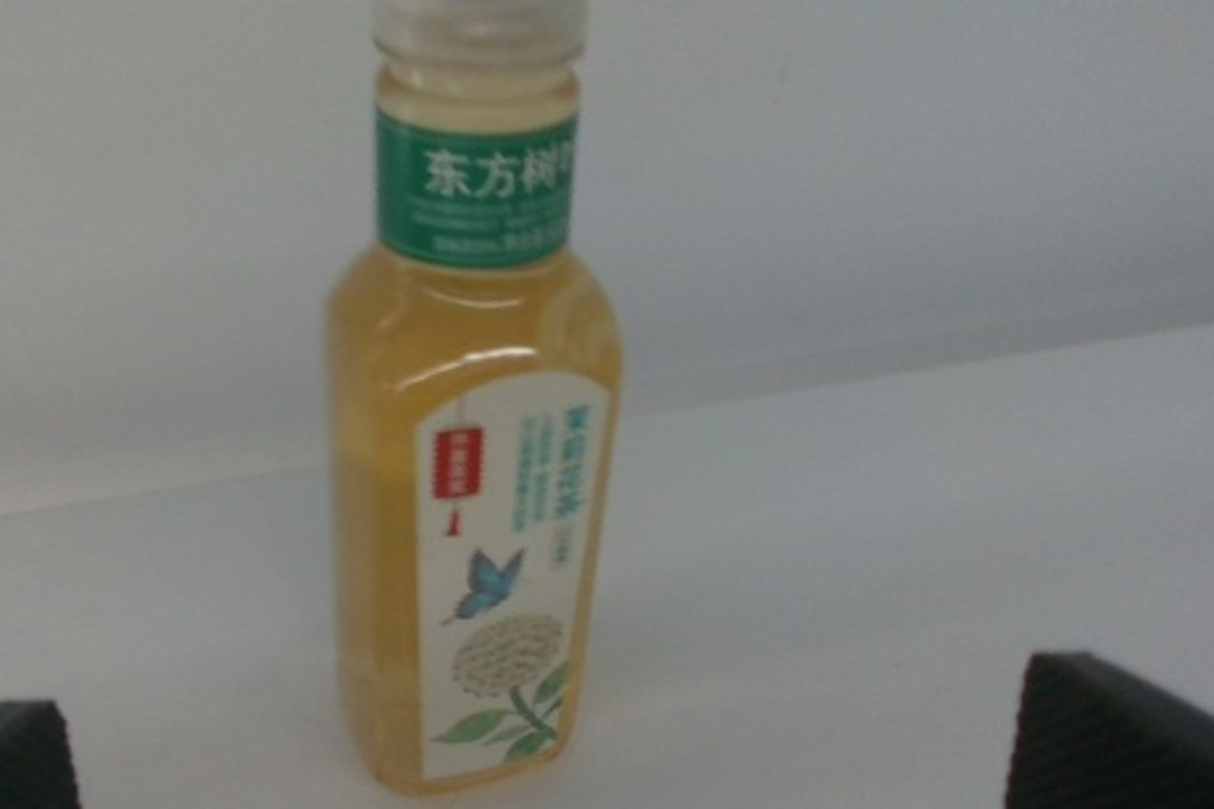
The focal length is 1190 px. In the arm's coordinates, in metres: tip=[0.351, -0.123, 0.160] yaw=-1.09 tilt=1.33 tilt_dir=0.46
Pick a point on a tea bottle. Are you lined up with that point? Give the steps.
Tea bottle: pixel (472, 451)
Going straight down, the gripper lands: below the picture
Gap right in the picture ≈ -0.004 m
Gap up in the picture ≈ 0.126 m
Picture right, in the arm's axes = (cos(yaw), sin(yaw)) = (cos(-1.09), sin(-1.09)) = (0.462, -0.887)
Picture up, in the arm's axes = (-sin(yaw), cos(yaw)) = (0.887, 0.462)
Move = gap right × picture right + gap up × picture up = -0.004 × (0.462, -0.887) + 0.126 × (0.887, 0.462) = (0.110, 0.062) m
Goal = tip + move = (0.351, -0.123) + (0.110, 0.062) = (0.461, -0.061) m
Length of the move = √(0.110² + 0.062²) = 0.126 m
Lined up (within 0.02 m)? 0.126 ≥ 0.02, so no
